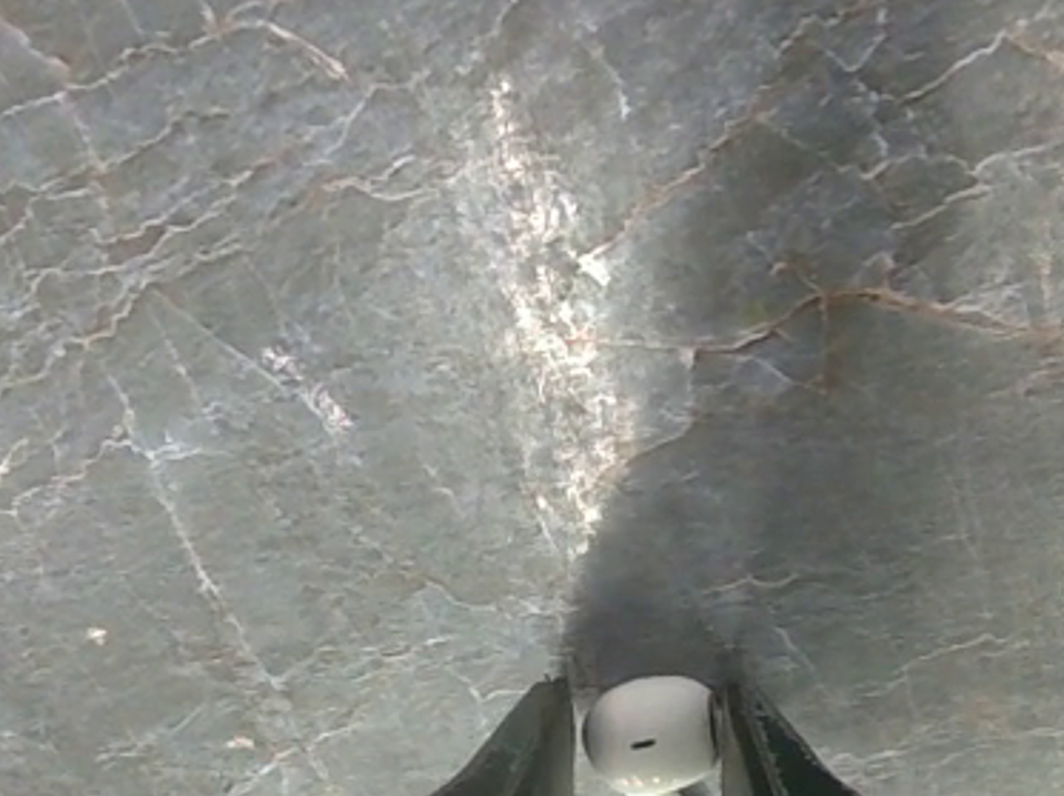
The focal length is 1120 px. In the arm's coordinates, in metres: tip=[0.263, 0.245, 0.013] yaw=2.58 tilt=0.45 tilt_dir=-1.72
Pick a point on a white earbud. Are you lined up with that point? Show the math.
White earbud: pixel (651, 728)
Spot straight below the gripper: (648, 708)
Error right in the picture ≈ 0.001 m
Error up in the picture ≈ 0.000 m
Picture right, in the arm's axes = (cos(yaw), sin(yaw)) = (cos(2.58), sin(2.58)) = (-0.846, 0.533)
Picture up, in the arm's axes = (-sin(yaw), cos(yaw)) = (-0.533, -0.846)
Move = error right * picture right + error up * picture up = 0.001 * (-0.846, 0.533) + 0.000 * (-0.533, -0.846) = (-0.001, 0.001) m
New position = tip + move = (0.263, 0.245) + (-0.001, 0.001) = (0.262, 0.246) m
Distance to move = sqrt((-0.001)^2 + 0.001^2) = 0.001 m
Lined up (within 0.02 m)? 0.001 < 0.02, so yes
